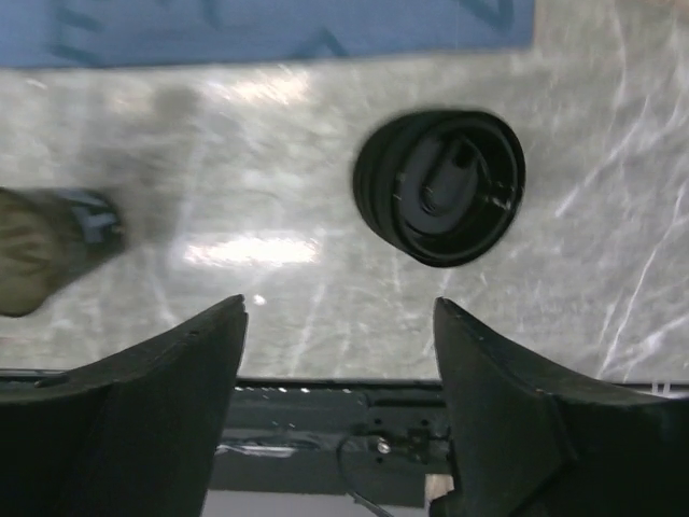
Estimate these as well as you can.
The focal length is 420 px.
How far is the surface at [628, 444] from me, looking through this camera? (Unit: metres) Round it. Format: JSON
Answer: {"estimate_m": 0.05}
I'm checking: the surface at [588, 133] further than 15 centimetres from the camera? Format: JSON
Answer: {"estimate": true}
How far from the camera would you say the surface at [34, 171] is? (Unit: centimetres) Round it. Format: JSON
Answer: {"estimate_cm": 35}
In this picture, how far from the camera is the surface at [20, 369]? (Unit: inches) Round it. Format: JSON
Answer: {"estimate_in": 16}
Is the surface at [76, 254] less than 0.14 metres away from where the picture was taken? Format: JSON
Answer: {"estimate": false}
